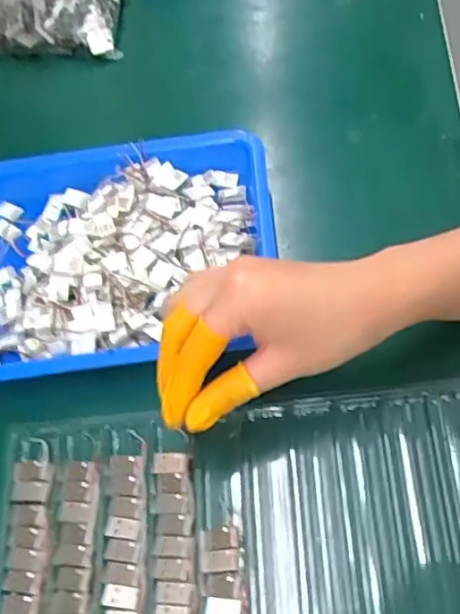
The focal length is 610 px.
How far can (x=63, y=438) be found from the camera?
0.375 m

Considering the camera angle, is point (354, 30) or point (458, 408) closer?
point (458, 408)

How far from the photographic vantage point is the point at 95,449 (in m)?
0.362

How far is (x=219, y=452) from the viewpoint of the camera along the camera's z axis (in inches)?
13.79

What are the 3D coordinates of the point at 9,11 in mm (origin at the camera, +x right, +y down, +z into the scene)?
(-177, -235, 572)

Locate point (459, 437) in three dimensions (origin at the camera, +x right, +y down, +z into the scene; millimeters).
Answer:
(134, 77, 334)

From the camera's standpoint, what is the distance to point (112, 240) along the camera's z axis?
42.9 centimetres

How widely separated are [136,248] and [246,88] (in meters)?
0.182

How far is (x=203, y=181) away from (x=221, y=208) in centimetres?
3.0

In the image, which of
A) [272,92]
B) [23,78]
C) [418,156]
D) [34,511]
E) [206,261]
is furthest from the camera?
[23,78]

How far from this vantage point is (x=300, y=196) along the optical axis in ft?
1.497

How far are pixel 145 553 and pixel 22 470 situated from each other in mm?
93

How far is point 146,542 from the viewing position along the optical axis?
329mm

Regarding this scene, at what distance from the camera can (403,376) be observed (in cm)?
35.9

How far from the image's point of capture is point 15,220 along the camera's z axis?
0.473 m

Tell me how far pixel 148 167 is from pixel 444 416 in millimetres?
269

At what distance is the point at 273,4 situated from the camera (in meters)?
0.567

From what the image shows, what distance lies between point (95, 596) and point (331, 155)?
0.342m

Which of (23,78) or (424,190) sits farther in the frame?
(23,78)

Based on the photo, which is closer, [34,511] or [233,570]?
[233,570]

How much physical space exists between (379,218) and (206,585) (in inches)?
10.98

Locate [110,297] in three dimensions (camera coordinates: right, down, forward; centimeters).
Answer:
(-7.5, -0.2, 40.7)

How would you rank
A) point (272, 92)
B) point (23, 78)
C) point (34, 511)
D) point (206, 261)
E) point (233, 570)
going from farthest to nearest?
point (23, 78) → point (272, 92) → point (206, 261) → point (34, 511) → point (233, 570)
